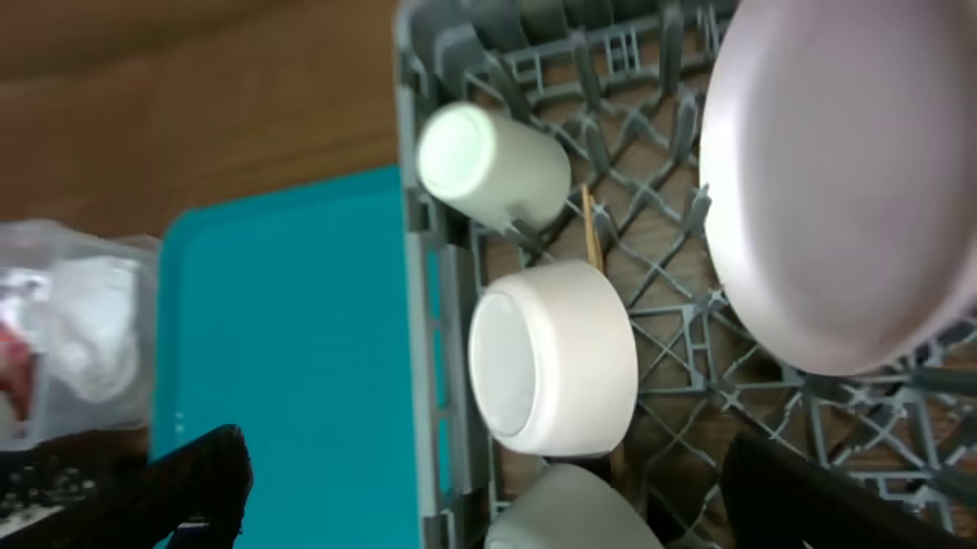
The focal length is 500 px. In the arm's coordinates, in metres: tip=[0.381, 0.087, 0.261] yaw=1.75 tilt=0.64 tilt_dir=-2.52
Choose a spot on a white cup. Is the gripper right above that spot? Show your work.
White cup: pixel (489, 159)
Where the gripper would land: (585, 386)
Gap right in the picture ≈ -0.051 m
Gap up in the picture ≈ 0.124 m
Picture right, in the arm's axes = (cos(yaw), sin(yaw)) = (cos(1.75), sin(1.75)) = (-0.178, 0.984)
Picture up, in the arm's axes = (-sin(yaw), cos(yaw)) = (-0.984, -0.178)
Move = gap right × picture right + gap up × picture up = -0.051 × (-0.178, 0.984) + 0.124 × (-0.984, -0.178) = (-0.113, -0.072) m
New position = tip + move = (0.381, 0.087) + (-0.113, -0.072) = (0.268, 0.015) m
Length of the move = √((-0.113)² + (-0.072)²) = 0.134 m
Lined up (within 0.02 m)? 0.134 ≥ 0.02, so no
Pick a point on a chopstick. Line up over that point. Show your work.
Chopstick: pixel (591, 229)
Where the gripper would land: (585, 386)
Gap right in the picture ≈ -0.003 m
Gap up in the picture ≈ 0.098 m
Picture right, in the arm's axes = (cos(yaw), sin(yaw)) = (cos(1.75), sin(1.75)) = (-0.178, 0.984)
Picture up, in the arm's axes = (-sin(yaw), cos(yaw)) = (-0.984, -0.178)
Move = gap right × picture right + gap up × picture up = -0.003 × (-0.178, 0.984) + 0.098 × (-0.984, -0.178) = (-0.096, -0.020) m
New position = tip + move = (0.381, 0.087) + (-0.096, -0.020) = (0.285, 0.067) m
Length of the move = √((-0.096)² + (-0.020)²) = 0.098 m
Lined up before moving (within 0.02 m)? 0.098 ≥ 0.02, so no
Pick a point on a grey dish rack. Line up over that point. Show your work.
Grey dish rack: pixel (420, 246)
Where the gripper would land: (585, 386)
Gap right in the picture ≈ -0.098 m
Gap up in the picture ≈ 0.079 m
Picture right, in the arm's axes = (cos(yaw), sin(yaw)) = (cos(1.75), sin(1.75)) = (-0.178, 0.984)
Picture up, in the arm's axes = (-sin(yaw), cos(yaw)) = (-0.984, -0.178)
Move = gap right × picture right + gap up × picture up = -0.098 × (-0.178, 0.984) + 0.079 × (-0.984, -0.178) = (-0.060, -0.110) m
New position = tip + move = (0.381, 0.087) + (-0.060, -0.110) = (0.321, -0.023) m
Length of the move = √((-0.060)² + (-0.110)²) = 0.125 m
Lined up before moving (within 0.02 m)? 0.125 ≥ 0.02, so no
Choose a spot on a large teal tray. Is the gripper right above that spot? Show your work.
Large teal tray: pixel (292, 336)
Where the gripper would land: (585, 386)
Gap right in the picture ≈ -0.267 m
Gap up in the picture ≈ 0.026 m
Picture right, in the arm's axes = (cos(yaw), sin(yaw)) = (cos(1.75), sin(1.75)) = (-0.178, 0.984)
Picture up, in the arm's axes = (-sin(yaw), cos(yaw)) = (-0.984, -0.178)
Move = gap right × picture right + gap up × picture up = -0.267 × (-0.178, 0.984) + 0.026 × (-0.984, -0.178) = (0.022, -0.267) m
New position = tip + move = (0.381, 0.087) + (0.022, -0.267) = (0.403, -0.180) m
Length of the move = √(0.022² + (-0.267)²) = 0.268 m
Lined up (within 0.02 m)? 0.268 ≥ 0.02, so no
